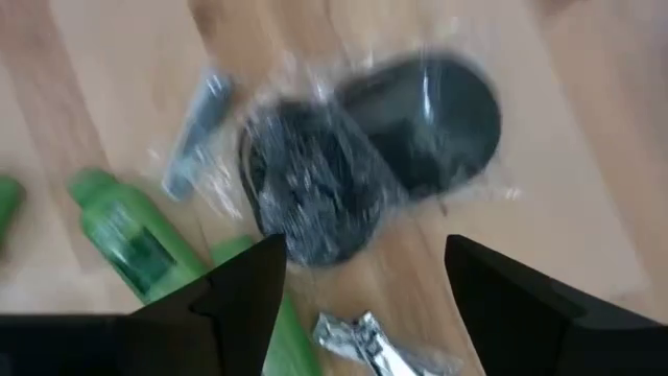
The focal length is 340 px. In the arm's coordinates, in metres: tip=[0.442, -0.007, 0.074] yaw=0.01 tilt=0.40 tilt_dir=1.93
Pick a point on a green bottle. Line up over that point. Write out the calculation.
Green bottle: pixel (153, 260)
Spot straight below the gripper: (374, 226)
Gap right in the picture ≈ -0.118 m
Gap up in the picture ≈ -0.019 m
Picture right, in the arm's axes = (cos(yaw), sin(yaw)) = (cos(0.01), sin(0.01)) = (1.000, 0.010)
Picture up, in the arm's axes = (-sin(yaw), cos(yaw)) = (-0.010, 1.000)
Move = gap right × picture right + gap up × picture up = -0.118 × (1.000, 0.010) + (-0.019) × (-0.010, 1.000) = (-0.118, -0.020) m
Target = tip + move = (0.442, -0.007) + (-0.118, -0.020) = (0.324, -0.027) m
Distance to move = √((-0.118)² + (-0.020)²) = 0.120 m
Lined up before the move (within 0.02 m)? 0.120 ≥ 0.02, so no
